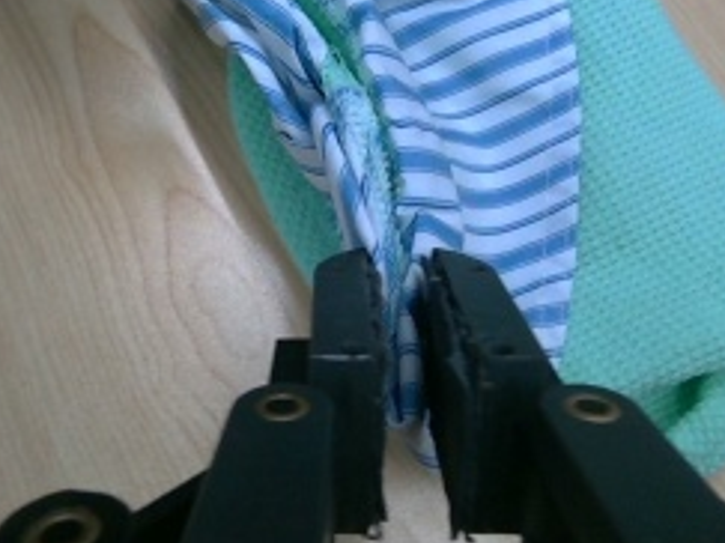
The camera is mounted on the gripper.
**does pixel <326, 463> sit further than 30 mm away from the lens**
yes

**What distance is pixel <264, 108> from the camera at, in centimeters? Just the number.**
16.2

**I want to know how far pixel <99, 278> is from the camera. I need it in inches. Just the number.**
5.6

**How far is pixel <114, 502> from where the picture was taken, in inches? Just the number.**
2.3

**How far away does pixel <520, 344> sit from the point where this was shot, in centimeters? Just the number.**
7.7

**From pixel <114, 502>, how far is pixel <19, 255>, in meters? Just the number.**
0.100

